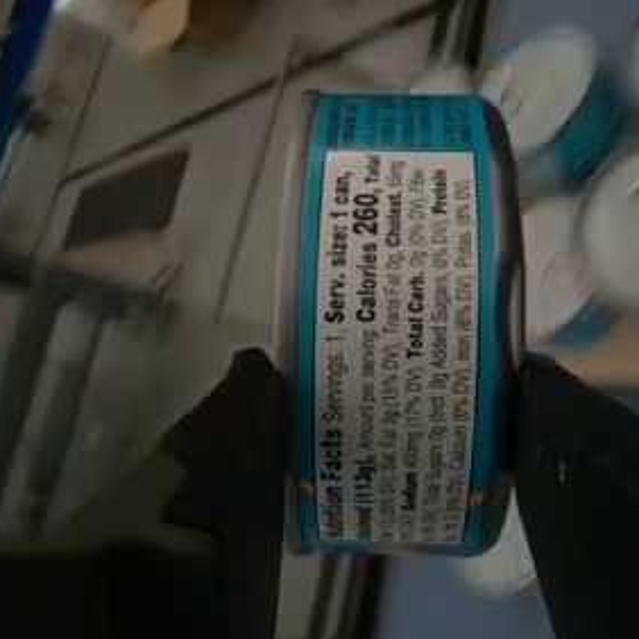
Operator: How long is the tin? Answer in millimeters. Just the number.
Robot: 69
Operator: In this picture, how far from the camera is the tin? Answer in millimeters. Just the number.
Robot: 96
Operator: Width across the tin, please. Answer in millimeters. Just the number.
Robot: 31
